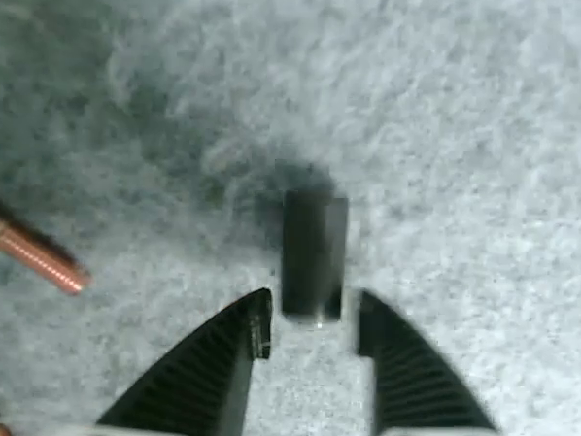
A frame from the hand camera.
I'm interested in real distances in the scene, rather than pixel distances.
Between pixel x=488, y=399 and pixel x=544, y=83, how far is it? Around 103 mm, point to point.
Is pixel x=130, y=251 out past 100 mm from the camera? yes
Find the real distance, not the image one, between pixel x=358, y=205 and pixel x=531, y=365. Roughly 80 mm in a straight line.
What's the distance from my viewpoint to pixel x=488, y=399? I'd say 147 mm.
